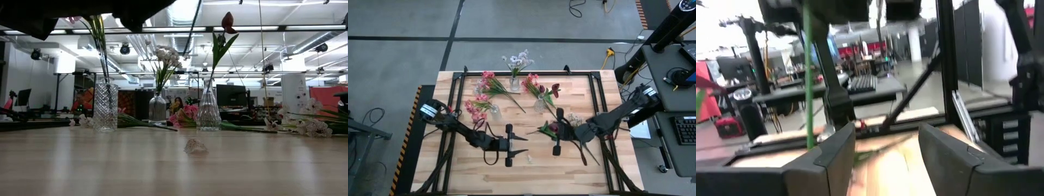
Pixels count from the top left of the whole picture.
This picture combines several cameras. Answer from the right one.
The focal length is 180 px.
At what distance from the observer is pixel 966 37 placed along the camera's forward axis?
3.624 metres

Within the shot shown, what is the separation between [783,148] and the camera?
588mm

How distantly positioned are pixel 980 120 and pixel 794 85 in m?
0.992

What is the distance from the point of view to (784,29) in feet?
3.337

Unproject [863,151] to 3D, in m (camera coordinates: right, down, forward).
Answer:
(-0.022, 0.137, 0.471)

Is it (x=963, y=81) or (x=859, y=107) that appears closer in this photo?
(x=859, y=107)

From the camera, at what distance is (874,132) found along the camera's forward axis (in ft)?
1.854

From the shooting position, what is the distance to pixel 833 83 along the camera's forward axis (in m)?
0.559

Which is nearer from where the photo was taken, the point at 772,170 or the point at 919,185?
the point at 772,170

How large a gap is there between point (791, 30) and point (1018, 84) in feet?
3.686

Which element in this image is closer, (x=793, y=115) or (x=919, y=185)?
(x=919, y=185)

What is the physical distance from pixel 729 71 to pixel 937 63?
405.7 cm

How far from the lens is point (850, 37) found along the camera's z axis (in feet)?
14.289

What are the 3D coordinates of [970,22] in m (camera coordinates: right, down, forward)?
(1.952, -1.533, 3.447)

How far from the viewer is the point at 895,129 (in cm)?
56.6

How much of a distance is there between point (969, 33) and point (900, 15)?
13.283 feet

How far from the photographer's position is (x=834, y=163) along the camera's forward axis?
6.4cm
